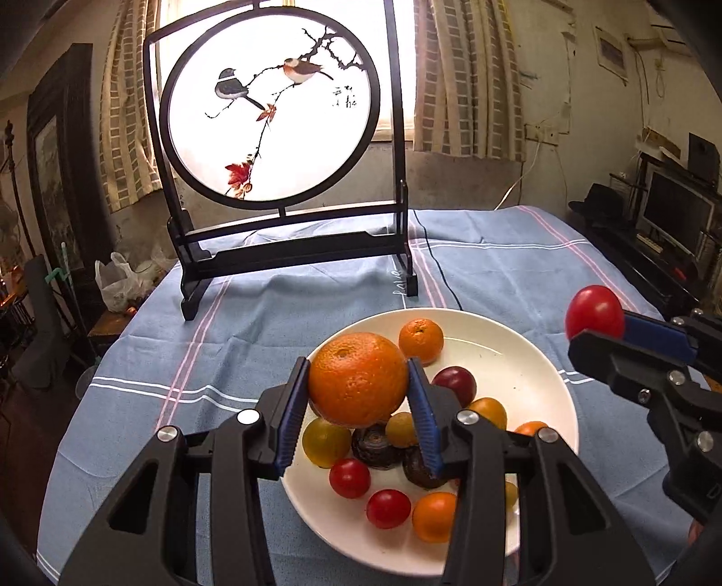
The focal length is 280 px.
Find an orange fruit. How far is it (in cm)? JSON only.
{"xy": [359, 373], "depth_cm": 10.3}
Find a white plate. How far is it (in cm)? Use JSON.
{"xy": [510, 369], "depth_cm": 24.5}
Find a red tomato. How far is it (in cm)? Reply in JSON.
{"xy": [349, 477], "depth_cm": 16.2}
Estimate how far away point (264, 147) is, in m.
0.314
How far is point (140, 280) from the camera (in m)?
0.891
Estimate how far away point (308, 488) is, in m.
0.165
